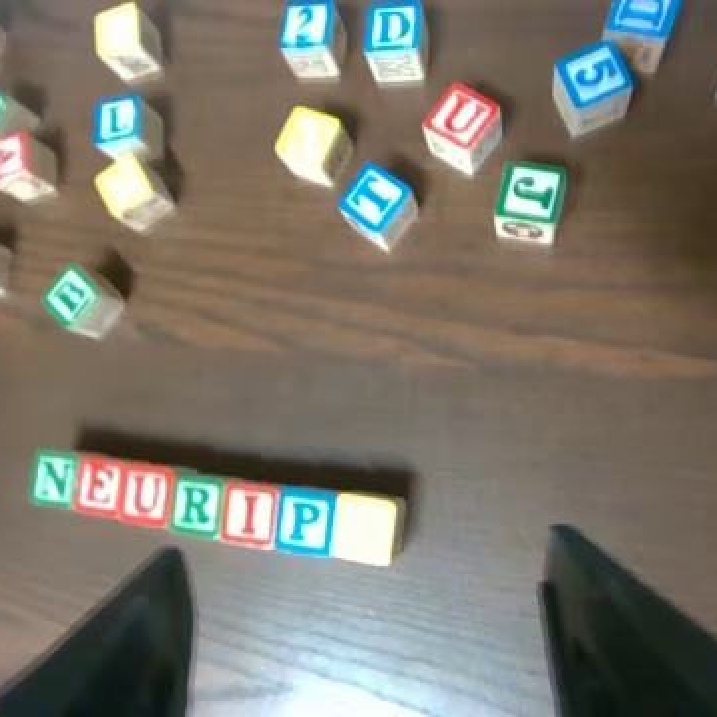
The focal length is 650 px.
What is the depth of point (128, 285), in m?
0.408
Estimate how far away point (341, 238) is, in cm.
37.6
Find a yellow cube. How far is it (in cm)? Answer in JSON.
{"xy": [367, 514], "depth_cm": 31.4}
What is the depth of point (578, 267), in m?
0.338
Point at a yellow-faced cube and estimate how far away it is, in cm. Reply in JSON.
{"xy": [313, 146], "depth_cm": 35.6}
